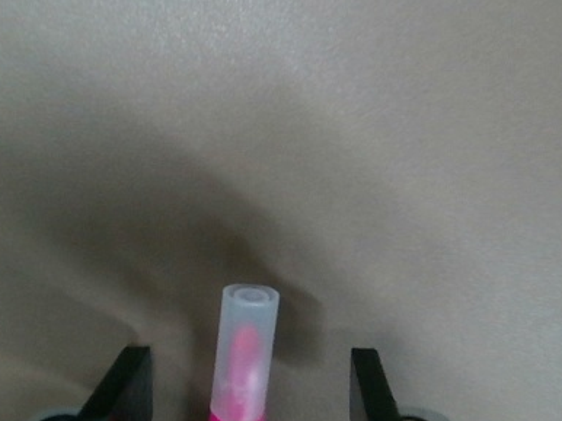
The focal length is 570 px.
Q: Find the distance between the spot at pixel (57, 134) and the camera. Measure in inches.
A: 5.5 in
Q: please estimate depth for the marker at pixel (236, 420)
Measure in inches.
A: 6.0 in
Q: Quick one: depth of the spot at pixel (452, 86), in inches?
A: 6.1 in
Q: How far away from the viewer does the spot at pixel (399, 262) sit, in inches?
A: 6.5 in
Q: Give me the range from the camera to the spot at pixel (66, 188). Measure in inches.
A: 5.7 in
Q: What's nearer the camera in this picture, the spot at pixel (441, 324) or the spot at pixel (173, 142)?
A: the spot at pixel (173, 142)
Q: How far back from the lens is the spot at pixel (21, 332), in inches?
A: 6.0 in
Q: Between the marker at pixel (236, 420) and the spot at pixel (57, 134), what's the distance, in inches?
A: 3.4 in
